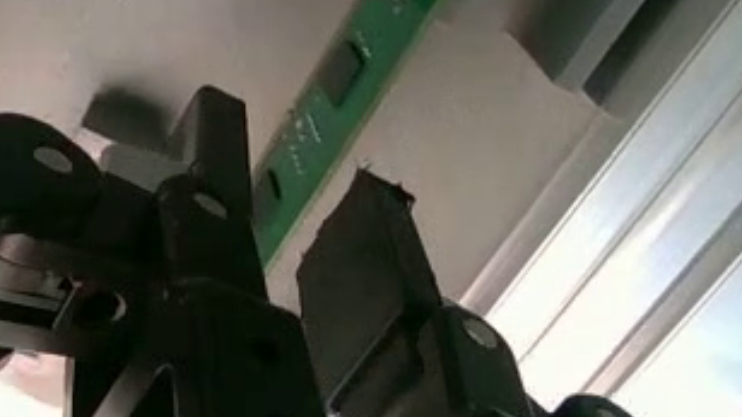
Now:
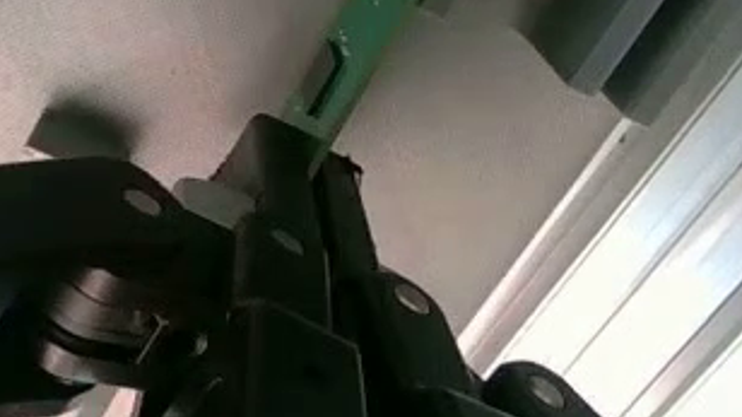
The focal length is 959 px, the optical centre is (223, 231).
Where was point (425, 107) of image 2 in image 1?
[429, 97]
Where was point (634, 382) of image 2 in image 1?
[609, 345]
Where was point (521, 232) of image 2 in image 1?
[511, 209]
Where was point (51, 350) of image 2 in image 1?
moved
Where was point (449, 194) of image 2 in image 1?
[448, 174]
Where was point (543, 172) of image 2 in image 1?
[531, 156]
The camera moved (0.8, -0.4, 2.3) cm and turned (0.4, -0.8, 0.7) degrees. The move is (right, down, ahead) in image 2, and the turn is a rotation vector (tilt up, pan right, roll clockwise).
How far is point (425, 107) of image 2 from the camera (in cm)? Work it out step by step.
Same point in image 1: (429, 97)
Lens distortion: small
Corrected for the turn = (429, 97) rotated by (-0.4, 0.8, -0.7) degrees = (441, 101)
Shift in x = 441 - 425 = 16 px
Pixels from centre = 441 - 223 = 218 px
Depth = (focal length * move right - pixels from centre * move ahead) / shift = (959 * 0.8 - 218 * 2.3) / 16 = (767.2 - 501.4) / 16 = 265.8 / 16 = 16.6 cm
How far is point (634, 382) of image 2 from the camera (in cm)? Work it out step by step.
Same point in image 1: (609, 345)
Lens distortion: small
Corrected for the turn = (609, 345) rotated by (-0.4, 0.8, -0.7) degrees = (626, 348)
Shift in y = 348 - 382 = -34 px
Pixels from centre = 348 - 231 = 117 px
Depth = (focal length * move down - pixels from centre * move ahead) / shift = (959 * (-0.4) - 117 * 2.3) / (-34) = (-383.6 - 269.1) / (-34) = -652.7 / (-34) = 19.2 cm
